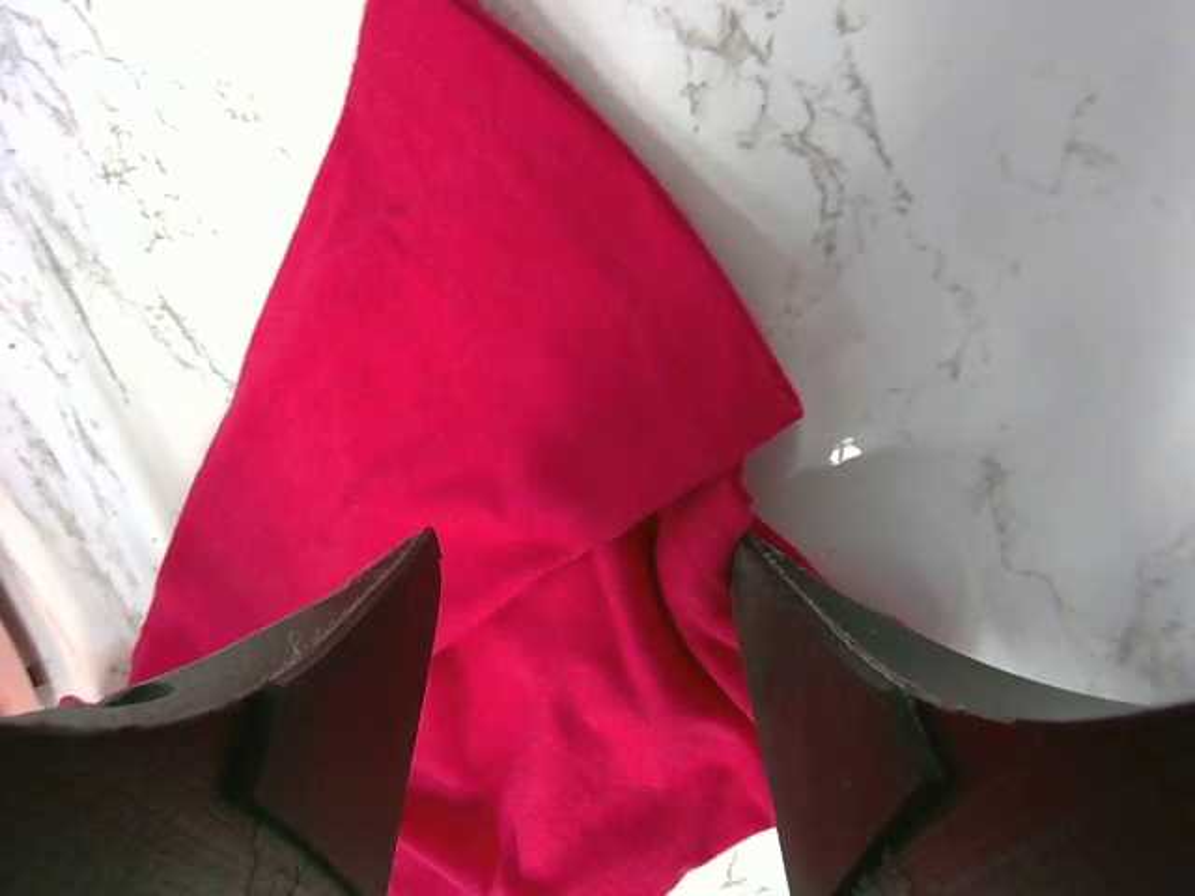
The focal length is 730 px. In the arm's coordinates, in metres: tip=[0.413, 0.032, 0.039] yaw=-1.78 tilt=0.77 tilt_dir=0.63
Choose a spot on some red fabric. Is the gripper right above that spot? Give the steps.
Red fabric: pixel (505, 353)
Spot straight below the gripper: (618, 527)
Gap right in the image ≈ -0.035 m
Gap up in the image ≈ 0.032 m
Image right, in the arm's axes = (cos(yaw), sin(yaw)) = (cos(-1.78), sin(-1.78)) = (-0.208, -0.978)
Image up, in the arm's axes = (-sin(yaw), cos(yaw)) = (0.978, -0.208)
Move = gap right · image right + gap up · image up = -0.035 · (-0.208, -0.978) + 0.032 · (0.978, -0.208) = (0.039, 0.028) m
New position = tip + move = (0.413, 0.032) + (0.039, 0.028) = (0.452, 0.060) m
Length of the move = √(0.039² + 0.028²) = 0.048 m
Lined up (within 0.02 m)? 0.048 ≥ 0.02, so no
